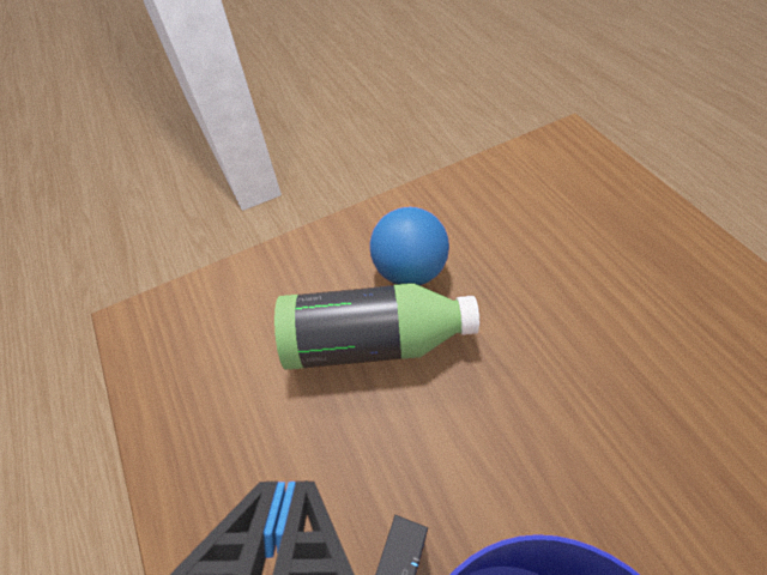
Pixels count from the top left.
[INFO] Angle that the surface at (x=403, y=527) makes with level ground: 0 deg
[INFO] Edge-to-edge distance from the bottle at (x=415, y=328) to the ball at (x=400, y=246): 0.7 cm
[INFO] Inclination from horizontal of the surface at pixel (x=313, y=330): 30 deg
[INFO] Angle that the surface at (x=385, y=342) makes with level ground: 59 deg
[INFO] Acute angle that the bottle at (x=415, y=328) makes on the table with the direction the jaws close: 4 deg
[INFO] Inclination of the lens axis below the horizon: 56 deg
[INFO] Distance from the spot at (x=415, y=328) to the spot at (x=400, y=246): 7.2 cm
